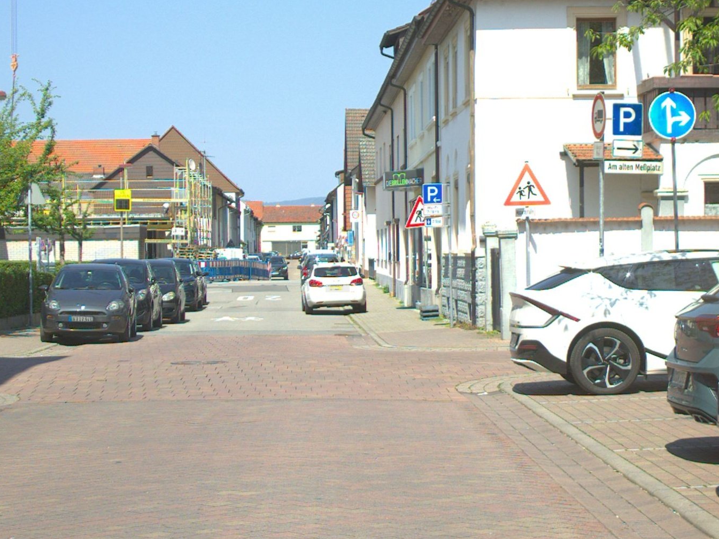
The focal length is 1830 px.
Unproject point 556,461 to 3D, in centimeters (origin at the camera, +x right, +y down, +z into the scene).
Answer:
(151, 146, 1402)

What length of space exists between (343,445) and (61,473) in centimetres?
270

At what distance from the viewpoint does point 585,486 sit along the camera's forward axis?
12.3 metres

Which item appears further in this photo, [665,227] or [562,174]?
[562,174]

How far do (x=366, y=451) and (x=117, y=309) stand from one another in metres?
20.4

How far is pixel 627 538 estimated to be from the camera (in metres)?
9.97

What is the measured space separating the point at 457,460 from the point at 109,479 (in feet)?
9.17

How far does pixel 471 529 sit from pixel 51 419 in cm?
859

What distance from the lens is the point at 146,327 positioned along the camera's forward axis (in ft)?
114

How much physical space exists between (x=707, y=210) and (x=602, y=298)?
1485cm

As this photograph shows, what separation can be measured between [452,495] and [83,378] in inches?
483

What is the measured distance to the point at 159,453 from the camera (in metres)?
14.1

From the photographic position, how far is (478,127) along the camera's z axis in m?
38.5

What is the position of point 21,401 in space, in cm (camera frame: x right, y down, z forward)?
(-371, 145, 2010)

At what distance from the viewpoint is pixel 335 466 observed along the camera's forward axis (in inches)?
522

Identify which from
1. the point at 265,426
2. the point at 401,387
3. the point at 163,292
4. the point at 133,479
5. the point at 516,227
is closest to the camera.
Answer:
the point at 133,479

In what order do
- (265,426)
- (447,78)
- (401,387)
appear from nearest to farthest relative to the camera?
(265,426), (401,387), (447,78)

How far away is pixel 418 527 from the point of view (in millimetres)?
10236

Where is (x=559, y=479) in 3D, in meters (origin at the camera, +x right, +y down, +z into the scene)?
(1.38, 1.44, 12.61)

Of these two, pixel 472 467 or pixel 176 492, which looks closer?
pixel 176 492

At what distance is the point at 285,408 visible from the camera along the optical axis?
60.7 ft

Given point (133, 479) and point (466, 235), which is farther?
point (466, 235)

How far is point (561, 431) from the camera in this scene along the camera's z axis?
54.2ft
